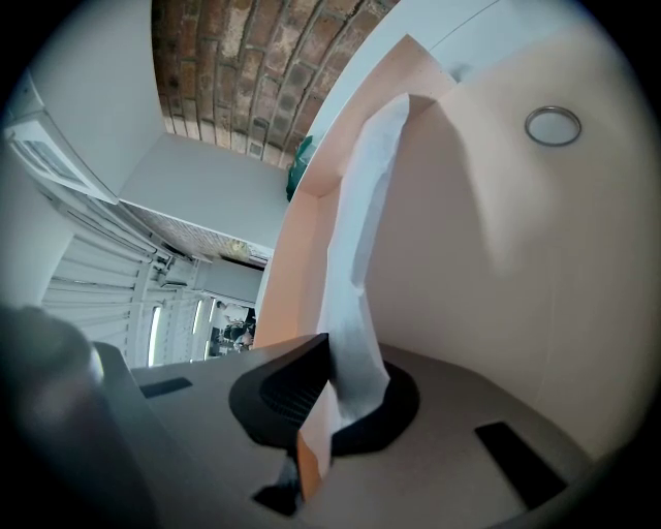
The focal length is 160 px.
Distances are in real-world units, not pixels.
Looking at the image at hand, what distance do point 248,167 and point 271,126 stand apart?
134 mm

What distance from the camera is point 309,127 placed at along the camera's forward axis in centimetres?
33.8

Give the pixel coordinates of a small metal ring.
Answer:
(553, 126)

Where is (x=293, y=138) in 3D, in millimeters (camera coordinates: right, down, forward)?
(-106, -348, 376)

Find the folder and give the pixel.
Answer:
(356, 238)

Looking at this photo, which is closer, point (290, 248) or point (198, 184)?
point (290, 248)

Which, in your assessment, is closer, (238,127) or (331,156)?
(331,156)

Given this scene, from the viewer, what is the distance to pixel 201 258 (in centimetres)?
249.4

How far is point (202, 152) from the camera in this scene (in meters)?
0.302

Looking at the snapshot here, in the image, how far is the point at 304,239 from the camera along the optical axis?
0.590 feet

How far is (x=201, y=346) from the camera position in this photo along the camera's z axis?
10.608 ft

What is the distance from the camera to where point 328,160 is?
0.469 feet

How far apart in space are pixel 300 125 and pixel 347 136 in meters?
0.344

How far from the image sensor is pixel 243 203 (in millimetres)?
342

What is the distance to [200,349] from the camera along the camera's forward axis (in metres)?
3.198

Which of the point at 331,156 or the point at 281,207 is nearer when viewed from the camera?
the point at 331,156

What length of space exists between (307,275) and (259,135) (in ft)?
1.542

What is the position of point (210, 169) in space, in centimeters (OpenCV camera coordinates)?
(-31.0, -23.3, 30.9)

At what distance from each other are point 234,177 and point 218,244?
5.186ft
